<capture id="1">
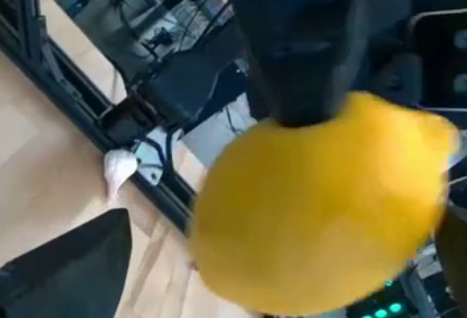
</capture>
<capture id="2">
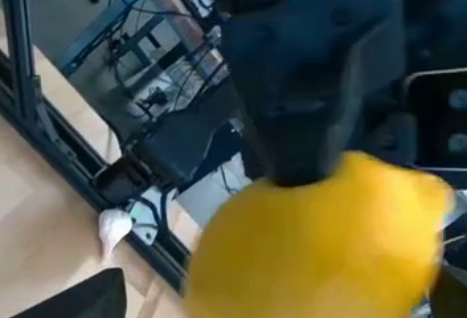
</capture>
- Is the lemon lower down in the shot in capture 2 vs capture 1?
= yes
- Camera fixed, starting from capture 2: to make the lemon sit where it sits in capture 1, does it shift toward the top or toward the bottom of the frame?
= toward the top
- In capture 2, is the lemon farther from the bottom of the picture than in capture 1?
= no
